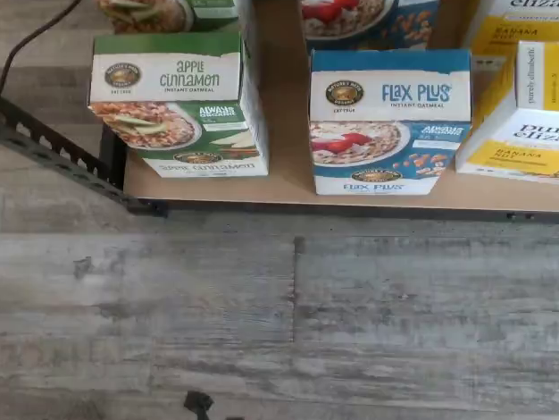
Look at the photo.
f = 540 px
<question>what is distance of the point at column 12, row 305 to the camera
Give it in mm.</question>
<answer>Approximately 719 millimeters.</answer>
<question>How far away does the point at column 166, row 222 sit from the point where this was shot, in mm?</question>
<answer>Approximately 716 millimeters.</answer>
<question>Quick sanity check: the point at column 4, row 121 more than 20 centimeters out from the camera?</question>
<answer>Yes.</answer>
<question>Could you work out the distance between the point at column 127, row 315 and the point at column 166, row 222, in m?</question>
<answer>Approximately 0.130 meters.</answer>
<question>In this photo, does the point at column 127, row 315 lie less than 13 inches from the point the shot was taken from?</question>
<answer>No.</answer>
